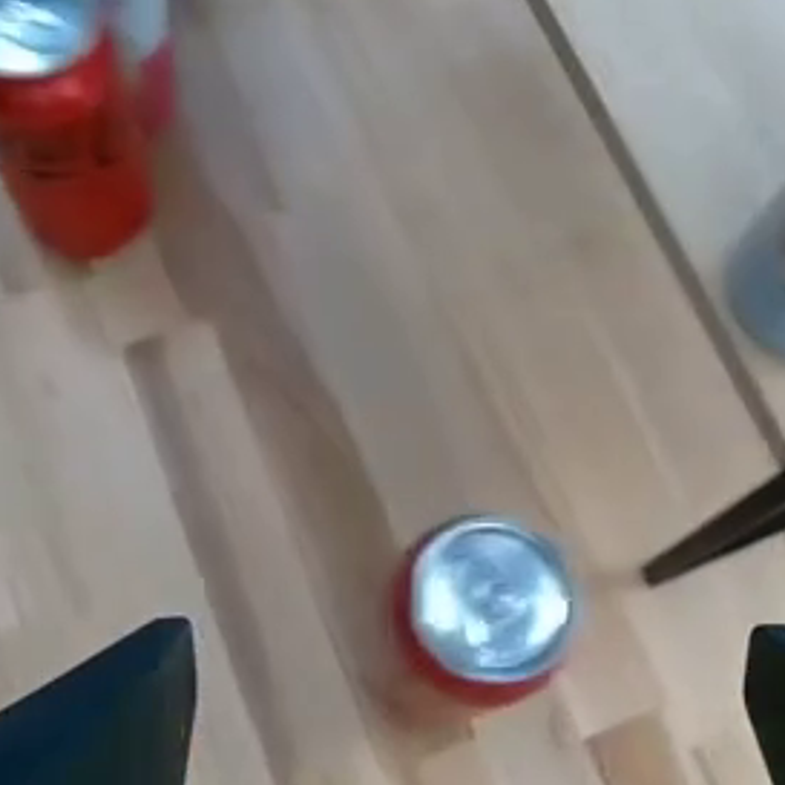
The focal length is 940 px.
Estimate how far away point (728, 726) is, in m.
0.42
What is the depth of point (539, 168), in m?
0.51
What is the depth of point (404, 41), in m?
0.52
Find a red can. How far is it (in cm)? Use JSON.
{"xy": [487, 596], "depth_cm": 30.1}
